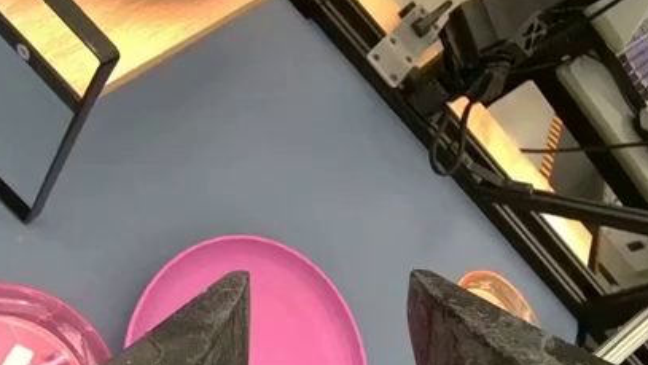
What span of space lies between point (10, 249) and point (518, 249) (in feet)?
1.833

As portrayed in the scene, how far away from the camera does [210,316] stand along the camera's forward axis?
0.078 meters

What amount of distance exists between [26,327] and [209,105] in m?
0.237

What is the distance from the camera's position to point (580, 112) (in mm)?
838

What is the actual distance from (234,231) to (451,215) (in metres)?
0.286

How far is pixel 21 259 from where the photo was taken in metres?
0.313

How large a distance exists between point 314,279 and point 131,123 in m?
0.193

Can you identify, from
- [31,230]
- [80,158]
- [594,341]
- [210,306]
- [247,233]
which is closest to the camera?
[210,306]

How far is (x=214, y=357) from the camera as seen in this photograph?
0.224 ft

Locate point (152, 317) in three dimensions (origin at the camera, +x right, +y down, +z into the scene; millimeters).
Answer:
(-116, 91, 336)

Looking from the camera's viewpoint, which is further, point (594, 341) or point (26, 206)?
point (594, 341)

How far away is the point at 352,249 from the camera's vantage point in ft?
1.601

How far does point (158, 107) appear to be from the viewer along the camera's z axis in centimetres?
42.3

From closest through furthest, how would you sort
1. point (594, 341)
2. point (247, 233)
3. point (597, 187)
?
point (247, 233) < point (594, 341) < point (597, 187)

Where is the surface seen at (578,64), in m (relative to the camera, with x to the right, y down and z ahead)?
(0.406, -0.188, 0.861)

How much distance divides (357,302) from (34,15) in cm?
34.1

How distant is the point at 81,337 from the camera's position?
0.309 m

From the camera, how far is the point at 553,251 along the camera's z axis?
681 mm

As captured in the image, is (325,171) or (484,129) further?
(484,129)

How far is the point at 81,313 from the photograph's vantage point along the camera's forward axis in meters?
0.321

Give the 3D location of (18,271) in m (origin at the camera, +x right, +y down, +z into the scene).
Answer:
(-0.193, 0.056, 0.309)

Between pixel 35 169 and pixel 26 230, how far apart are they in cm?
4.5

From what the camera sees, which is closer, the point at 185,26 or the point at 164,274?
the point at 185,26
